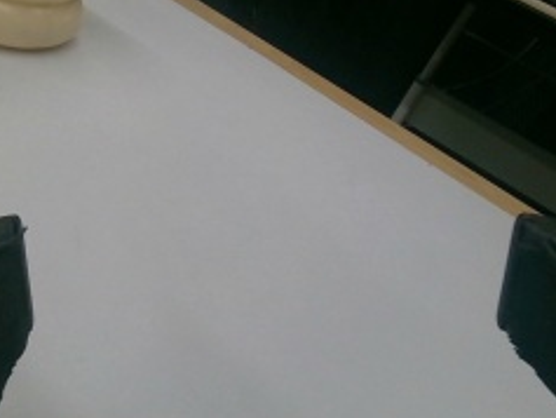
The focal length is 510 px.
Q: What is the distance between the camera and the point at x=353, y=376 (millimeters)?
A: 228 millimeters
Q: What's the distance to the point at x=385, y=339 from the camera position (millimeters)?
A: 256 millimeters
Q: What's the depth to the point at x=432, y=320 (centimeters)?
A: 28.4 centimeters
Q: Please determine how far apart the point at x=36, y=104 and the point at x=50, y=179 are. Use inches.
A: 2.7 inches
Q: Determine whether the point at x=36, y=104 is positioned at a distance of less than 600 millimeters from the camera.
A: Yep
